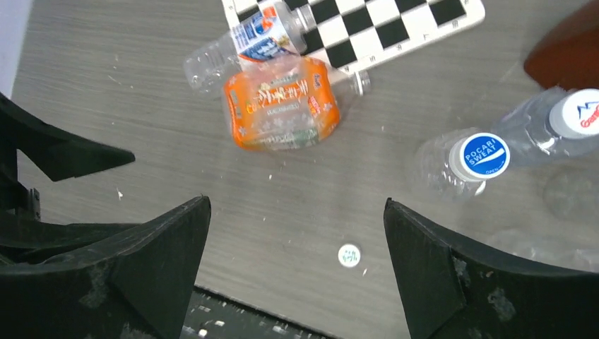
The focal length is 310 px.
Looking through the camera, which side of the white bottle cap @ column 575, row 112 does the orange label @ column 283, row 109 sit on, right or left?
1: left
2: right
1
If I want to set a napkin beside the orange label @ column 283, row 109 on the side facing the white bottle cap @ column 575, row 112, which side of the orange label @ column 283, row 109 is that in the image, left or right?
1: right
2: left
1
If a radar at the camera scanned the scene, which of the orange label @ column 283, row 109 or the white bottle cap @ column 575, row 112 would give the shorter echo delay?
1: the white bottle cap
2: the orange label
1
